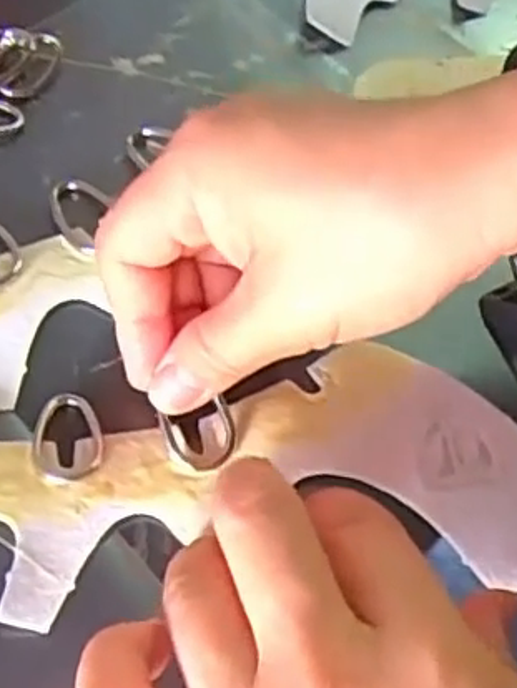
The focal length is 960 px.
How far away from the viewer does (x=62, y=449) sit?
0.263 metres

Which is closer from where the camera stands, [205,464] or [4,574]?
[4,574]

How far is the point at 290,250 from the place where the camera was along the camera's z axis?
22.4cm

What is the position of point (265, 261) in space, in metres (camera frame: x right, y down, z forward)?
(0.002, -0.020, 0.228)

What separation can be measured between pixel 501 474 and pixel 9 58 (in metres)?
0.222

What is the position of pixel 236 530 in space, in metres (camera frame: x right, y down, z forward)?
(-0.005, 0.039, 0.199)

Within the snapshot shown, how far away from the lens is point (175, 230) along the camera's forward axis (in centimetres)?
23.5

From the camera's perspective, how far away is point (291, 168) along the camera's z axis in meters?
0.217

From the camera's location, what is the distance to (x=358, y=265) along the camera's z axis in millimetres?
222

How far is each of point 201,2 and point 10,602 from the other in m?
0.236

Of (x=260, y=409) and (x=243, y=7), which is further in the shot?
(x=243, y=7)

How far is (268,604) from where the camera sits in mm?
188

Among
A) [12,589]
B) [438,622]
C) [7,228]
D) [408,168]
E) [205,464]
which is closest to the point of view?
[438,622]

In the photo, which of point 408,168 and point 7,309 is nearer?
point 408,168

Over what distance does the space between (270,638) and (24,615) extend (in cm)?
7.9

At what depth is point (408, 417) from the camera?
0.874ft

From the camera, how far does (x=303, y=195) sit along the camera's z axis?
0.217m

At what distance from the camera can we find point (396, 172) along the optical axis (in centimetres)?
21.1

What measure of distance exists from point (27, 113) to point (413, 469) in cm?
18.1

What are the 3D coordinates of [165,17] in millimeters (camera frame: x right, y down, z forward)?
(-35, -123, 360)

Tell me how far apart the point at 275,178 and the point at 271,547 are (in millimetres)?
83

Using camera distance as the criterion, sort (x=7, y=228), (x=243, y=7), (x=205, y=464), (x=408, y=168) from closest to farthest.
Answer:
(x=408, y=168) → (x=205, y=464) → (x=7, y=228) → (x=243, y=7)
